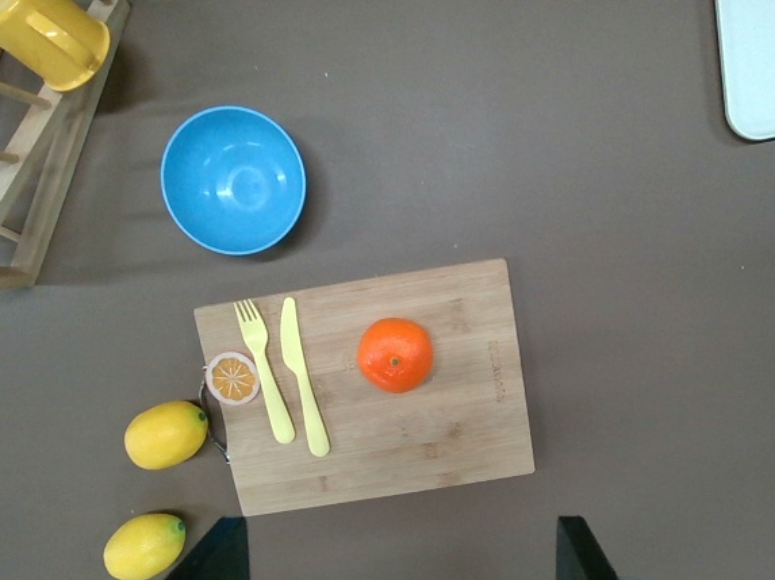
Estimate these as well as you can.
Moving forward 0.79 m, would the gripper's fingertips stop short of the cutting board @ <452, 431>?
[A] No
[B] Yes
A
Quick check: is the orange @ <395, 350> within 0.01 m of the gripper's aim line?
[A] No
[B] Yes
A
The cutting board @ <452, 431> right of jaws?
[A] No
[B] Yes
B
